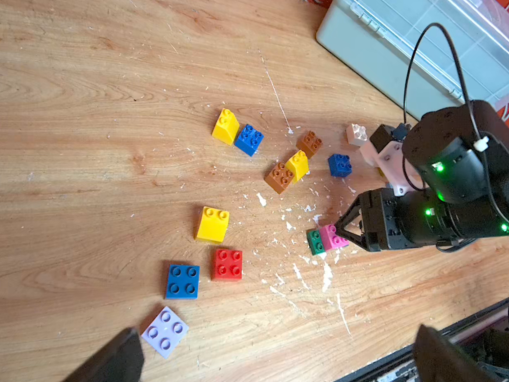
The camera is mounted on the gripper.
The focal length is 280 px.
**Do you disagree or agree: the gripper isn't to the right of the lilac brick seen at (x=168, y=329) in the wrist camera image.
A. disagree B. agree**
A

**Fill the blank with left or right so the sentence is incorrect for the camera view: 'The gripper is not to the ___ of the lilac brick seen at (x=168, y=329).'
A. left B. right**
B

